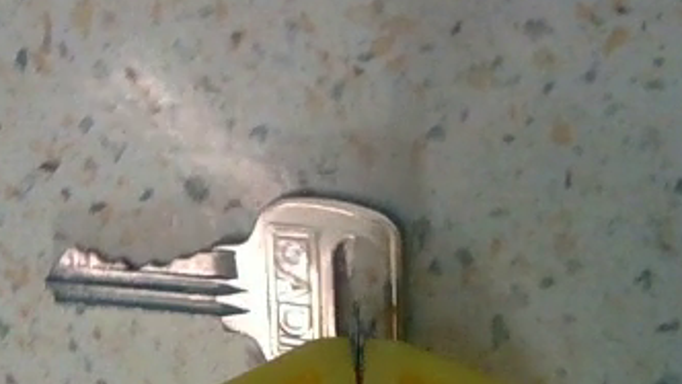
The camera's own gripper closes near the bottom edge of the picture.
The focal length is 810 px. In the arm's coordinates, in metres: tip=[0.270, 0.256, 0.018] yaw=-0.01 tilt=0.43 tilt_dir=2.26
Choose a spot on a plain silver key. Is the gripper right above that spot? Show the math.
Plain silver key: at (307, 274)
Going straight down, the gripper lands at: (381, 350)
Gap right in the image ≈ -0.009 m
Gap up in the image ≈ 0.009 m
Image right, in the arm's axes = (cos(yaw), sin(yaw)) = (cos(-0.01), sin(-0.01)) = (1.000, -0.010)
Image up, in the arm's axes = (-sin(yaw), cos(yaw)) = (0.010, 1.000)
Move = gap right × image right + gap up × image up = -0.009 × (1.000, -0.010) + 0.009 × (0.010, 1.000) = (-0.009, 0.009) m
Target = tip + move = (0.270, 0.256) + (-0.009, 0.009) = (0.261, 0.265) m
Length of the move = √((-0.009)² + 0.009²) = 0.013 m
Lined up (within 0.02 m)? 0.013 < 0.02, so yes
